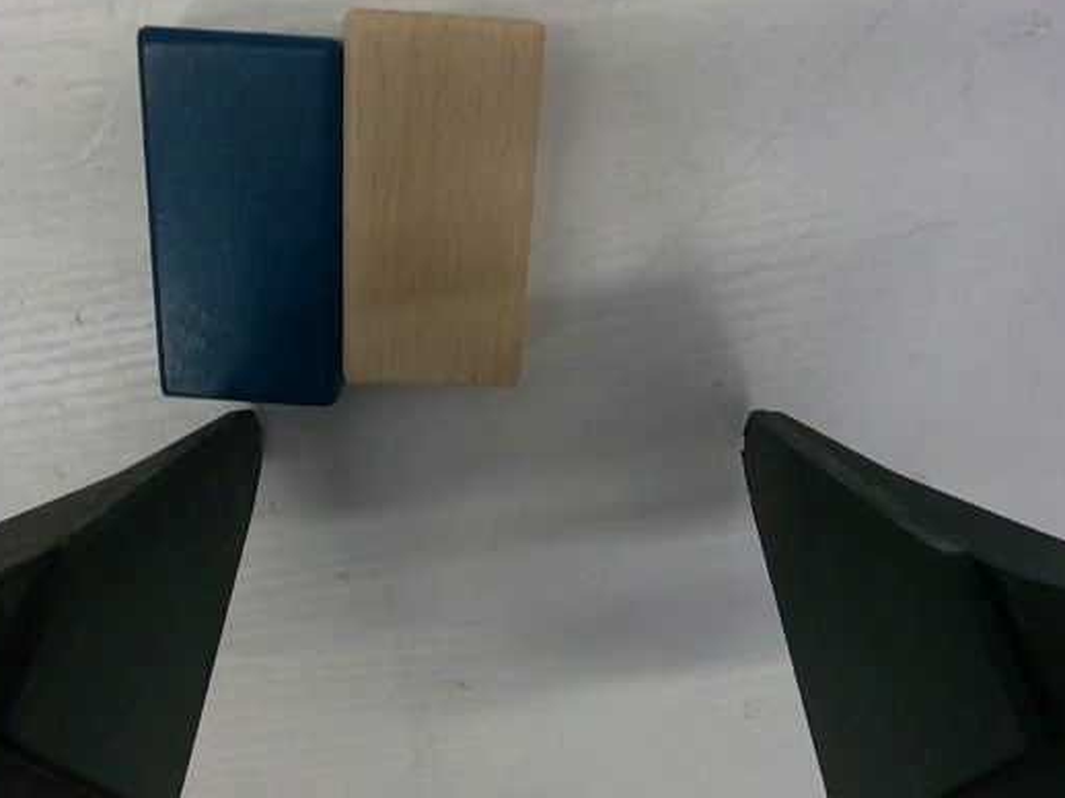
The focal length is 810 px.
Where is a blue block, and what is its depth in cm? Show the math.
Position in the image: (239, 107)
Opposite edges: (240, 33), (240, 400)
Span in pixels = 400 - 33 = 367 px
Physical span ~ 5.7 cm
Distance from the camera = focal length * physical span / span in pixels = 810 * 5.7 / 367 = 12.6 cm
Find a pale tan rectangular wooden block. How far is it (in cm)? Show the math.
Position in the image: (445, 89)
Opposite edges: (434, 381), (444, 15)
Span in pixels = sqrt((444 - 434)**2 + (381 - 15)**2) = 366 px
Physical span ~ 5.7 cm
Distance from the camera = focal length * physical span / span in pixels = 810 * 5.7 / 366 = 12.6 cm
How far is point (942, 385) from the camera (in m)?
0.153
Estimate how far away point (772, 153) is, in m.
0.137
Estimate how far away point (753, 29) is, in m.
0.131
